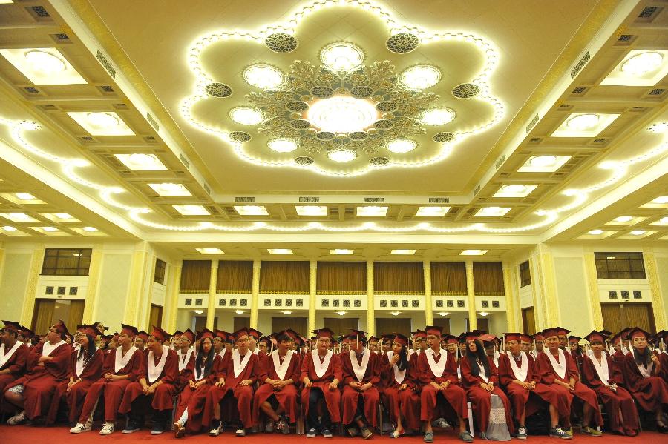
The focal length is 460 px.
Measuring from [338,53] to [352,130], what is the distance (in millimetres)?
2241

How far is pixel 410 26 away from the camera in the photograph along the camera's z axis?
6625mm

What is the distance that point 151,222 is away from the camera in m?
15.2

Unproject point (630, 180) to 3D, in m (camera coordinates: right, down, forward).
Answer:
(6.99, -0.98, 10.85)

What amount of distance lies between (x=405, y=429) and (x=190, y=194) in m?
8.79

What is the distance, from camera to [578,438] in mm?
6363

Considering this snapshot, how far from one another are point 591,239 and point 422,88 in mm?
10284

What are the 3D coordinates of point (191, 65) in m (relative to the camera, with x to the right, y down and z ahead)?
(-2.30, -2.54, 7.46)

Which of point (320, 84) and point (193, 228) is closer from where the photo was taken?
point (320, 84)

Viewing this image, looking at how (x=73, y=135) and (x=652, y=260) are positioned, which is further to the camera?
(x=652, y=260)

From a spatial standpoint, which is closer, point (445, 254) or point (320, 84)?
point (320, 84)

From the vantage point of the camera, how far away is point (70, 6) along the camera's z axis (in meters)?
6.07

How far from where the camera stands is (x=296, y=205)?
1359cm

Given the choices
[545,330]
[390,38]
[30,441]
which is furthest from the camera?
[545,330]

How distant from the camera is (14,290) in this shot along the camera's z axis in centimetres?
1561

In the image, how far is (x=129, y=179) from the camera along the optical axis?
11508mm

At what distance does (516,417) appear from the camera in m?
6.47

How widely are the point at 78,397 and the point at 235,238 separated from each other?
9.40 metres

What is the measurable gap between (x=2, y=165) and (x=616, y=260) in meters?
17.8

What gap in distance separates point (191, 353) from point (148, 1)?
5.14 m

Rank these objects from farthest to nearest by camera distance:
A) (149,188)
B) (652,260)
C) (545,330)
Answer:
(652,260) → (149,188) → (545,330)

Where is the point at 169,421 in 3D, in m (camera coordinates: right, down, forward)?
(-2.43, 2.95, 6.81)

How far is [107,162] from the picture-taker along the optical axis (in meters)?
10.5
